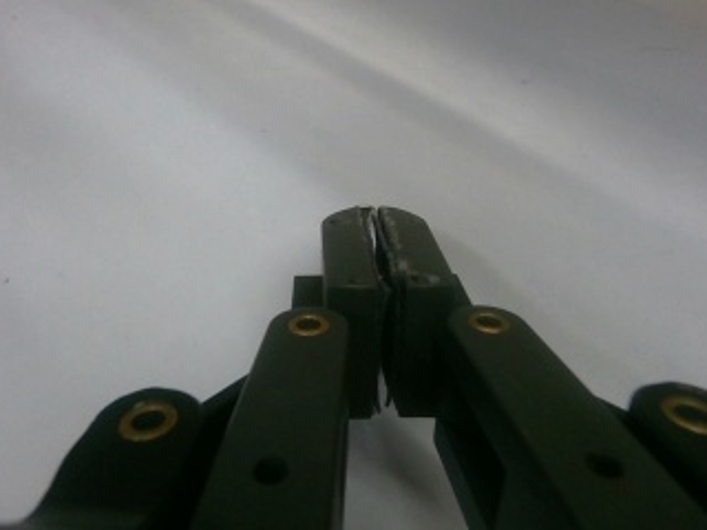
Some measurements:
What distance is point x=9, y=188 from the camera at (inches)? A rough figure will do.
Roughly 5 in

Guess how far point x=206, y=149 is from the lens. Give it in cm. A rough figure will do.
Roughly 13 cm

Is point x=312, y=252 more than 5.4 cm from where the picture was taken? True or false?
True

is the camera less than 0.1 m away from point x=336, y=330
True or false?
True

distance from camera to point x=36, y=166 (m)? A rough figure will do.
Roughly 0.13 m

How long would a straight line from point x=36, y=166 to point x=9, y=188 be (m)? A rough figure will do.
Roughly 0.01 m

